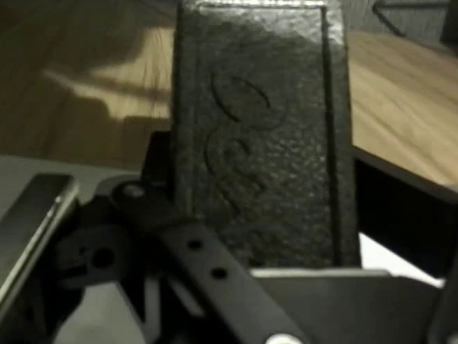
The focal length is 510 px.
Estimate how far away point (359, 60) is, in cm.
99.9
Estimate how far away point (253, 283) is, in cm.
8.2
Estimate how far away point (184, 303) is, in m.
0.091
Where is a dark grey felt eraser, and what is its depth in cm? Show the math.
Position in the image: (263, 157)
Edge pixels: (173, 133), (350, 123)
Size in the image = √((350 − 173)² + (133 − 123)²) = 177 px
Actual size ≈ 5.1 cm
Distance from the camera = focal length × actual size ÷ size in the image = 510 × 5.1 ÷ 177 = 14.7 cm
